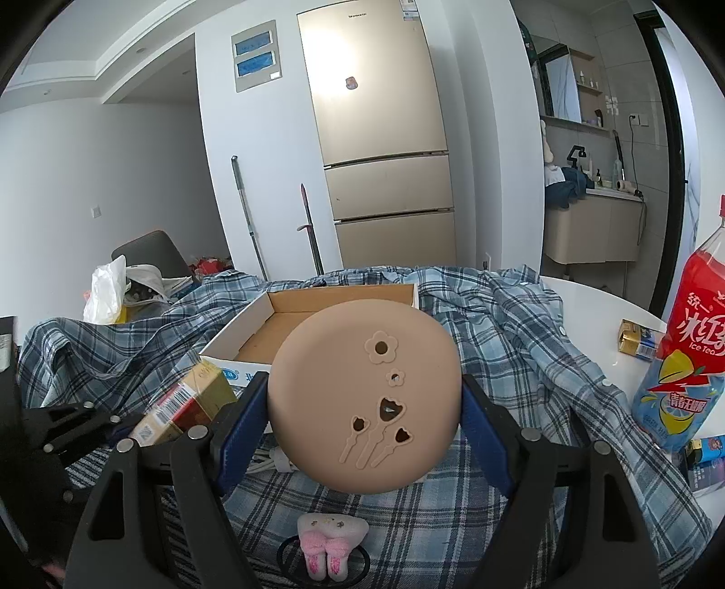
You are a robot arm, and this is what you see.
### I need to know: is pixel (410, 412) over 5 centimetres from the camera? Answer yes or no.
yes

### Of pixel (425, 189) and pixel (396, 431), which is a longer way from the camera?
pixel (425, 189)

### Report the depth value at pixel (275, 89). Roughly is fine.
129 centimetres

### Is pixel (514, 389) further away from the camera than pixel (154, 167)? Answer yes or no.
no

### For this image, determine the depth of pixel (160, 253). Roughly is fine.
92 centimetres

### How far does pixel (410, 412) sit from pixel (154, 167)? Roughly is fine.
344 centimetres

